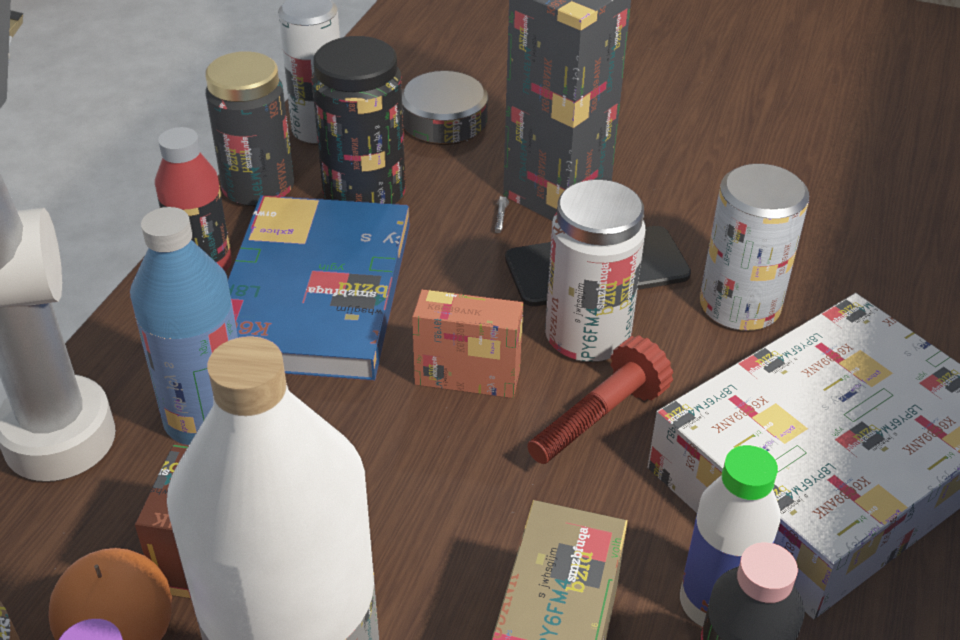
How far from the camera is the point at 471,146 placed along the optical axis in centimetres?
113.3

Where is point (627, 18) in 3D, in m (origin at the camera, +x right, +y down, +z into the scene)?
(0.120, -0.245, 0.956)

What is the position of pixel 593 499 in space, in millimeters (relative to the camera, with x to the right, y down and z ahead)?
(79, 125, 819)

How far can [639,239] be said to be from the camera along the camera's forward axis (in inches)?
33.49

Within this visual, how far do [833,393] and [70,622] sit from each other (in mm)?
513

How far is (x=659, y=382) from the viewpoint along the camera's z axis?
86.2 centimetres

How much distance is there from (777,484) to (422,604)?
0.240 metres

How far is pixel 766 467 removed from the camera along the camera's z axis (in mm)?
668

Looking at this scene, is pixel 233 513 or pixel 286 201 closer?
pixel 233 513

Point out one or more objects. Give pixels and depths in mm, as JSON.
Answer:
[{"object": "jar", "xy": [249, 127], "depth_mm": 996}, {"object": "bottle", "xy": [271, 511], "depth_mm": 491}]

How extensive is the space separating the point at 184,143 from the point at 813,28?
742 mm

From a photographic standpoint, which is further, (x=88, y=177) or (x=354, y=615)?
(x=88, y=177)

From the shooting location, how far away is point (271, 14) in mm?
2964

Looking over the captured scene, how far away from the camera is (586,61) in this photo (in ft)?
3.074

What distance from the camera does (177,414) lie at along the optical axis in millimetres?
830

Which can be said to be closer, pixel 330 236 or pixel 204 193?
pixel 204 193

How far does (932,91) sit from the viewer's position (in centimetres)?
121.4

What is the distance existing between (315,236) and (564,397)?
261 mm
